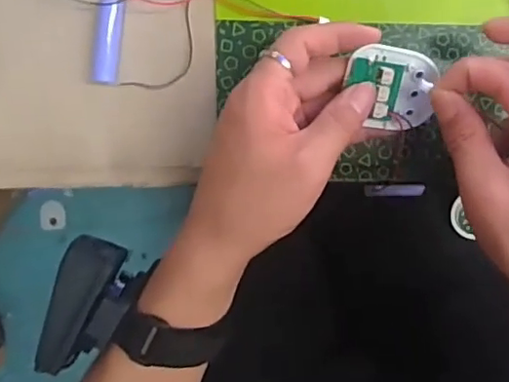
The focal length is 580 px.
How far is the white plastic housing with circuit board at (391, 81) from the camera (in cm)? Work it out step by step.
Edge pixels: (343, 78), (438, 77)
True size: about 5.5 cm
Size in the image = sqrt((438 - 343)^2 + (78 - 77)^2) = 95 px
Distance from the camera = focal length * true size / size in the image = 580 * 5.5 / 95 = 33.6 cm
